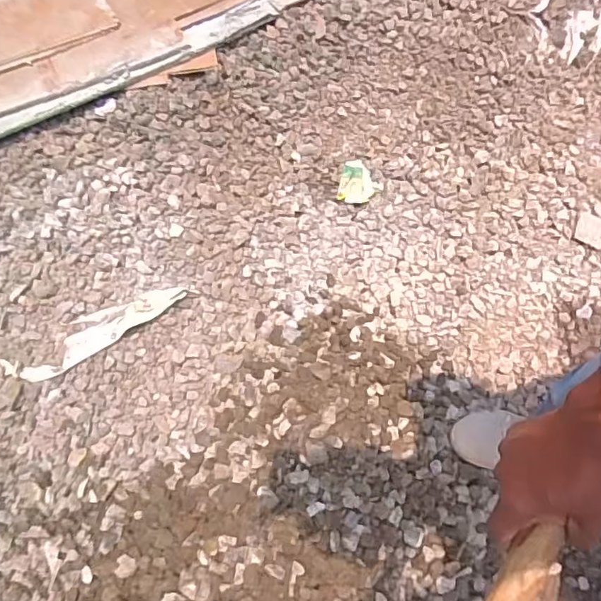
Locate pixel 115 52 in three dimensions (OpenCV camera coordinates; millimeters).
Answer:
(-423, -567, 1148)

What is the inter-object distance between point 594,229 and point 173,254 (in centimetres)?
96.1

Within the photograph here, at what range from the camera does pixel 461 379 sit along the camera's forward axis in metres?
1.07

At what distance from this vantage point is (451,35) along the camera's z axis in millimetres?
1241

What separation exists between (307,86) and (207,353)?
679 millimetres

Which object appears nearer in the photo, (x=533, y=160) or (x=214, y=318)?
(x=214, y=318)

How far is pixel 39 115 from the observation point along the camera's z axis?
1.10m

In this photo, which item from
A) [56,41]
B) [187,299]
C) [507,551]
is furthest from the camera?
[56,41]

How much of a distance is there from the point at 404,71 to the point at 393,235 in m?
0.43

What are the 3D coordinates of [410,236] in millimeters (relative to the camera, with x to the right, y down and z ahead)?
(247, -146, 1156)

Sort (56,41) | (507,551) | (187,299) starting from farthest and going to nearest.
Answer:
1. (56,41)
2. (187,299)
3. (507,551)

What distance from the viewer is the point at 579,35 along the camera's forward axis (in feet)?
4.22

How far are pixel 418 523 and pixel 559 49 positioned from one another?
3.846ft

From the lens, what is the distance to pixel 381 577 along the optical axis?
896 millimetres

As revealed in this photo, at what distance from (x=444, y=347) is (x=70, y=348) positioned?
2.386 feet

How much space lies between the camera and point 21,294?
979 mm

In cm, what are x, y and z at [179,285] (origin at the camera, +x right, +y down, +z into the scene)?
(-23.9, -3.2, 103.0)

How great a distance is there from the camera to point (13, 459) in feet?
3.04

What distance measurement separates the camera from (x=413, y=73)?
4.061 ft

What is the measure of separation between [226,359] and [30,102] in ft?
2.31

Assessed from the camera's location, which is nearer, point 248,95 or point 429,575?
point 429,575

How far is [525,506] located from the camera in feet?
1.42

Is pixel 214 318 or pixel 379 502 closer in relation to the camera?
pixel 379 502
